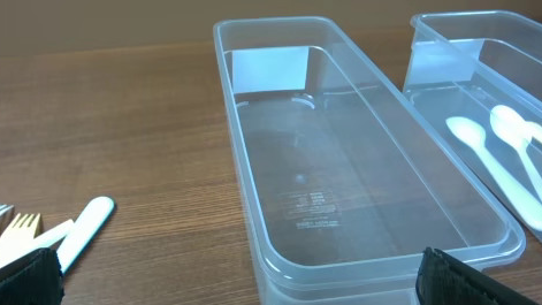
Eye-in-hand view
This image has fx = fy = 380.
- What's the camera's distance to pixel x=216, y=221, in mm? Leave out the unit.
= 309
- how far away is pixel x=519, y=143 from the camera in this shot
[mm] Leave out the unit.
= 317
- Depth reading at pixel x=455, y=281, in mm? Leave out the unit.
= 83
